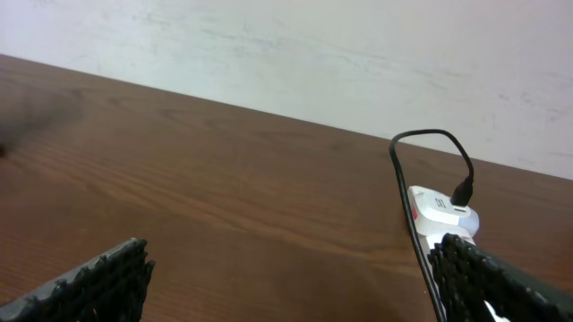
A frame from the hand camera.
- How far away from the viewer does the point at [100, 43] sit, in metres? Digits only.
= 0.627
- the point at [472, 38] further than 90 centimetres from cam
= No
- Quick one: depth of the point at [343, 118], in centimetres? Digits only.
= 61.4
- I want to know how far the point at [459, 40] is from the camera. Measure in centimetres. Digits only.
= 50.3
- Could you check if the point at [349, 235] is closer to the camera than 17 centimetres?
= No
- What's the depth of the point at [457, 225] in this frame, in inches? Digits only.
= 12.5
